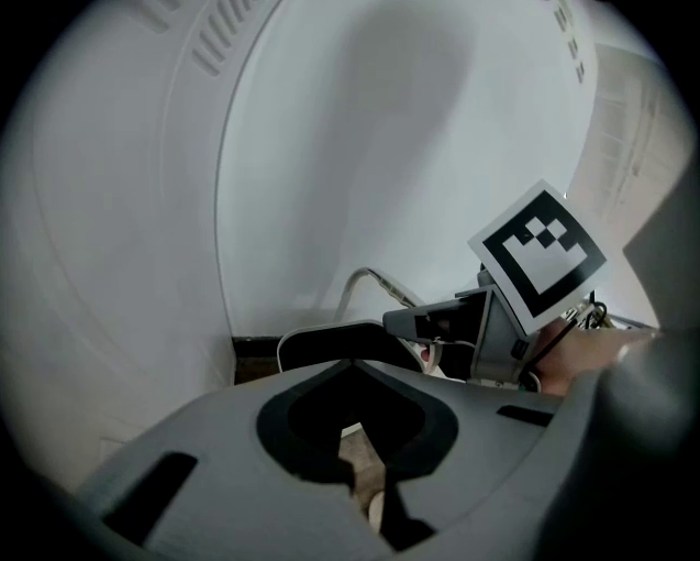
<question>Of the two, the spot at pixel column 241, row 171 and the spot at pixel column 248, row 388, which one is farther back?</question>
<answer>spot at pixel column 241, row 171</answer>
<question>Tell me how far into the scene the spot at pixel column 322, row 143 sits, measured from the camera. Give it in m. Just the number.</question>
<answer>0.171</answer>
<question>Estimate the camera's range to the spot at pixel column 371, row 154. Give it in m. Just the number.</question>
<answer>0.197</answer>
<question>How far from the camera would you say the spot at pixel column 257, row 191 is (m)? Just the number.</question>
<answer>0.184</answer>
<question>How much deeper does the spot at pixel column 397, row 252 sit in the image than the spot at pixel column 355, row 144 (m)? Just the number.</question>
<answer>0.150</answer>
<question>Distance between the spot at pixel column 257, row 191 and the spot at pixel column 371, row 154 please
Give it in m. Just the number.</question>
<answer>0.162</answer>
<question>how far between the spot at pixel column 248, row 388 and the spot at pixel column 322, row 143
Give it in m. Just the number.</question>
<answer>0.248</answer>
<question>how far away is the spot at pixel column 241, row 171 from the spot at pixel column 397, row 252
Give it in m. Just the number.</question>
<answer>0.298</answer>
